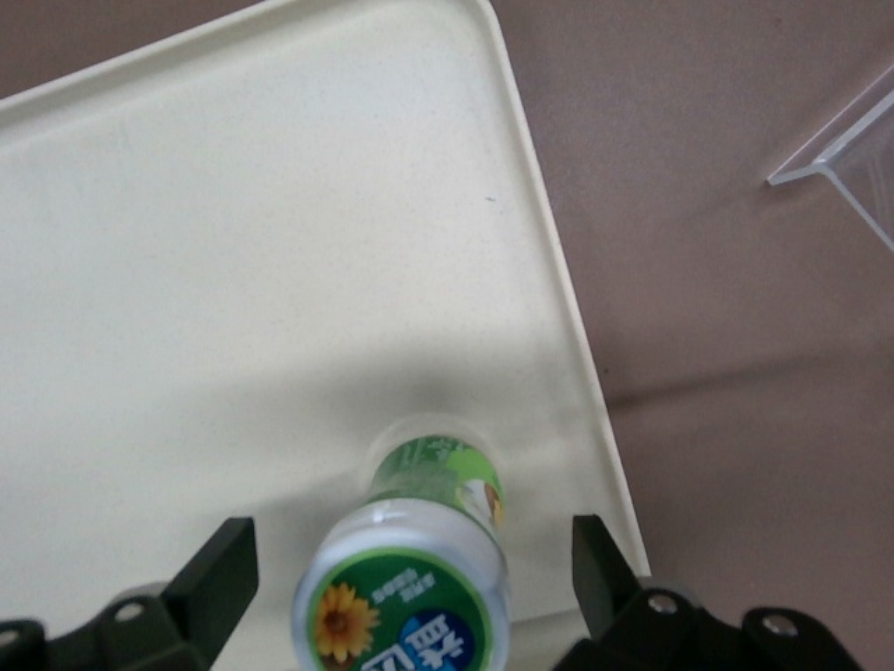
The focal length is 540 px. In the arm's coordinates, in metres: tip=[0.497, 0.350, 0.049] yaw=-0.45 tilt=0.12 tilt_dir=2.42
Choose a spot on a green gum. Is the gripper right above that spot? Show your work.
Green gum: pixel (419, 559)
Going straight down, the gripper lands at: (419, 521)
Error right in the image ≈ 0.005 m
Error up in the image ≈ 0.004 m
Image right, in the arm's axes = (cos(yaw), sin(yaw)) = (cos(-0.45), sin(-0.45)) = (0.900, -0.435)
Image up, in the arm's axes = (-sin(yaw), cos(yaw)) = (0.435, 0.900)
Move = error right × image right + error up × image up = 0.005 × (0.900, -0.435) + 0.004 × (0.435, 0.900) = (0.006, 0.001) m
Goal = tip + move = (0.497, 0.350) + (0.006, 0.001) = (0.503, 0.351) m
Distance to move = √(0.006² + 0.001²) = 0.006 m
Lined up (within 0.02 m)? 0.006 < 0.02, so yes
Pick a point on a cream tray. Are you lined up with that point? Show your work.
Cream tray: pixel (210, 252)
Going straight down, the gripper lands at: (419, 521)
Error right in the image ≈ -0.091 m
Error up in the image ≈ 0.083 m
Image right, in the arm's axes = (cos(yaw), sin(yaw)) = (cos(-0.45), sin(-0.45)) = (0.900, -0.435)
Image up, in the arm's axes = (-sin(yaw), cos(yaw)) = (0.435, 0.900)
Move = error right × image right + error up × image up = -0.091 × (0.900, -0.435) + 0.083 × (0.435, 0.900) = (-0.046, 0.114) m
Goal = tip + move = (0.497, 0.350) + (-0.046, 0.114) = (0.451, 0.464) m
Distance to move = √((-0.046)² + 0.114²) = 0.123 m
Lined up (within 0.02 m)? 0.123 ≥ 0.02, so no
